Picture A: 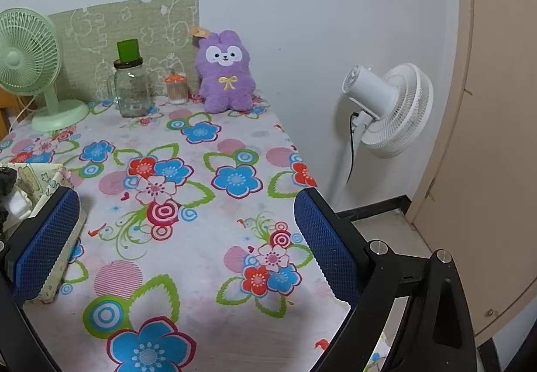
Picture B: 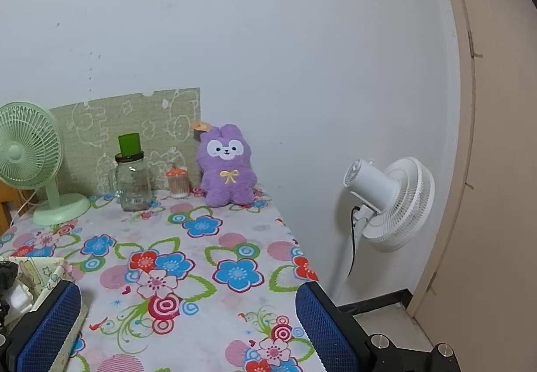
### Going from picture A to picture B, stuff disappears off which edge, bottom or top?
bottom

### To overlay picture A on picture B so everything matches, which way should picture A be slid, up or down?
down

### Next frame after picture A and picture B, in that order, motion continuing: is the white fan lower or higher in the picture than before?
lower

